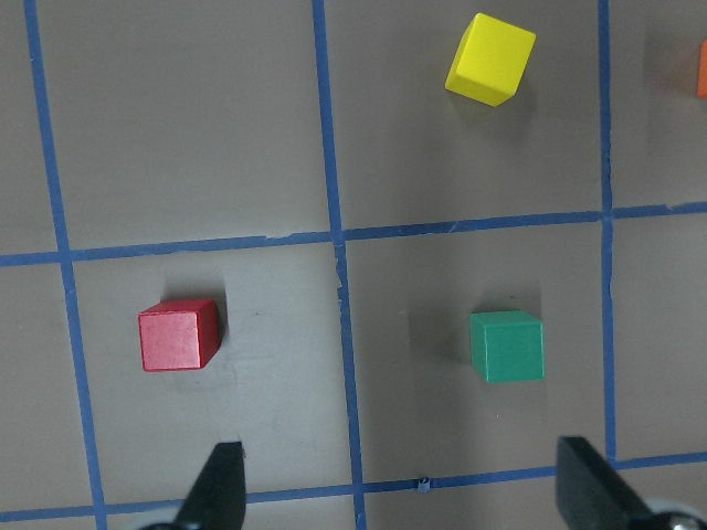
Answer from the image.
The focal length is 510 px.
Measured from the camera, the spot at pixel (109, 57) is 41.0 cm away.
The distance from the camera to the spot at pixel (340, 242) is 43.7 cm.
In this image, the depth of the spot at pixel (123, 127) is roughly 41.8 cm.
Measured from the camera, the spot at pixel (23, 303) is 43.7 cm away.
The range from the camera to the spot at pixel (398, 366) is 45.5 cm.
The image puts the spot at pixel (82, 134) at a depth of 41.8 cm.
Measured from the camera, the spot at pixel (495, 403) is 46.2 cm away.
